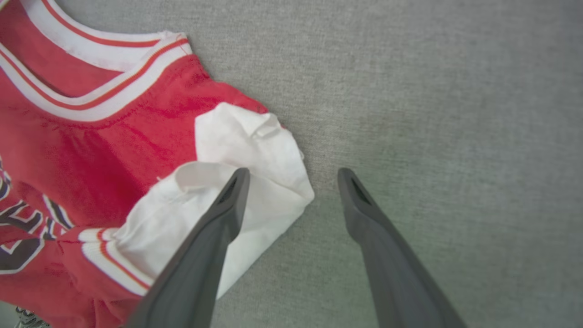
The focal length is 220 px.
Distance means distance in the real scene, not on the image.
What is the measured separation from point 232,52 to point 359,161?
0.313 feet

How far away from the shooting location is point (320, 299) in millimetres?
124

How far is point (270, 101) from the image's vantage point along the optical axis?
12.4cm

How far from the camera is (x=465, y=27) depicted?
11.0 centimetres

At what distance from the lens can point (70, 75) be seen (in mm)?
145

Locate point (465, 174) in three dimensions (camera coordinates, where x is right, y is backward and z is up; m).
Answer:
(0.088, -0.109, -0.007)

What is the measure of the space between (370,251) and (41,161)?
18.9 cm

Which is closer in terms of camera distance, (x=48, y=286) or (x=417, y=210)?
(x=417, y=210)

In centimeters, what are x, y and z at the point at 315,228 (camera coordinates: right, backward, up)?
(1.4, -12.2, -3.6)

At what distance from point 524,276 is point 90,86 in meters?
0.276

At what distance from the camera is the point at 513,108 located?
105mm

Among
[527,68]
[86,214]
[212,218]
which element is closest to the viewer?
[212,218]

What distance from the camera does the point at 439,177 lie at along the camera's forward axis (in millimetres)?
111

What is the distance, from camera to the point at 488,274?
0.354 ft

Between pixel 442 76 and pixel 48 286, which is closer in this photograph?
pixel 442 76

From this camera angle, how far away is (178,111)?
0.130 metres

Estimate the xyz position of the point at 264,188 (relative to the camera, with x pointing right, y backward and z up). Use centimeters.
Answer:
(-1.3, -11.0, -1.3)

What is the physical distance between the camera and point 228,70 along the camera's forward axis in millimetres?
129

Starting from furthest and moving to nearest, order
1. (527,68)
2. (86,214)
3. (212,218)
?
(86,214) > (527,68) > (212,218)

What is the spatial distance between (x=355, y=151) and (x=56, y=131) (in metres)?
0.188

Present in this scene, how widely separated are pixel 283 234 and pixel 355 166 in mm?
55

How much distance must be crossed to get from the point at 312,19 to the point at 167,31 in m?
0.091
